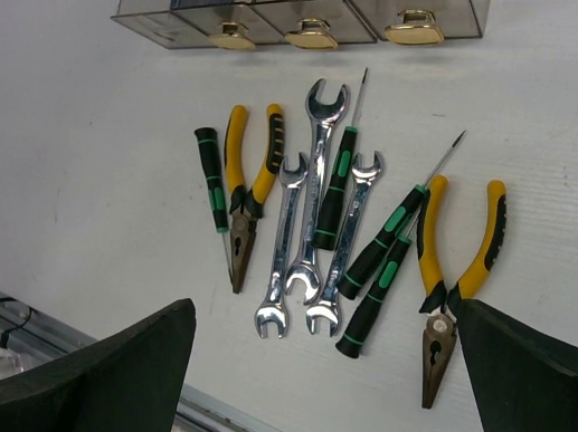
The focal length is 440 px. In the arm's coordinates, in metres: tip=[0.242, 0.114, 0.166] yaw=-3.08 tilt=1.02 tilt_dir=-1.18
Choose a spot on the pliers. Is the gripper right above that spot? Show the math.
Pliers: pixel (442, 303)
Where the gripper would land: (443, 297)
Error right in the image ~ -0.002 m
Error up in the image ~ -0.005 m
Image right, in the arm's axes = (cos(yaw), sin(yaw)) = (cos(-3.08), sin(-3.08)) = (-0.998, -0.062)
Image up, in the arm's axes = (-sin(yaw), cos(yaw)) = (0.062, -0.998)
Move = error right * image right + error up * image up = -0.002 * (-0.998, -0.062) + (-0.005) * (0.062, -0.998) = (0.002, 0.005) m
Target = tip + move = (0.242, 0.114) + (0.002, 0.005) = (0.244, 0.119) m
Distance to move = sqrt(0.002**2 + 0.005**2) = 0.005 m
Lined up (within 0.02 m)? 0.005 < 0.02, so yes
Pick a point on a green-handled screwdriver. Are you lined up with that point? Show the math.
Green-handled screwdriver: pixel (206, 135)
Where the gripper would land: (443, 297)
Error right in the image ~ -0.210 m
Error up in the image ~ 0.147 m
Image right, in the arm's axes = (cos(yaw), sin(yaw)) = (cos(-3.08), sin(-3.08)) = (-0.998, -0.062)
Image up, in the arm's axes = (-sin(yaw), cos(yaw)) = (0.062, -0.998)
Move = error right * image right + error up * image up = -0.210 * (-0.998, -0.062) + 0.147 * (0.062, -0.998) = (0.219, -0.134) m
Target = tip + move = (0.242, 0.114) + (0.219, -0.134) = (0.461, -0.020) m
Distance to move = sqrt(0.219**2 + (-0.134)**2) = 0.257 m
Lined up (within 0.02 m)? 0.257 >= 0.02, so no
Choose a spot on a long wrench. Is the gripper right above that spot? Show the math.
Long wrench: pixel (325, 115)
Where the gripper would land: (443, 297)
Error right in the image ~ -0.090 m
Error up in the image ~ 0.146 m
Image right, in the arm's axes = (cos(yaw), sin(yaw)) = (cos(-3.08), sin(-3.08)) = (-0.998, -0.062)
Image up, in the arm's axes = (-sin(yaw), cos(yaw)) = (0.062, -0.998)
Move = error right * image right + error up * image up = -0.090 * (-0.998, -0.062) + 0.146 * (0.062, -0.998) = (0.099, -0.140) m
Target = tip + move = (0.242, 0.114) + (0.099, -0.140) = (0.341, -0.026) m
Distance to move = sqrt(0.099**2 + (-0.140)**2) = 0.171 m
Lined up (within 0.02 m)? 0.171 >= 0.02, so no
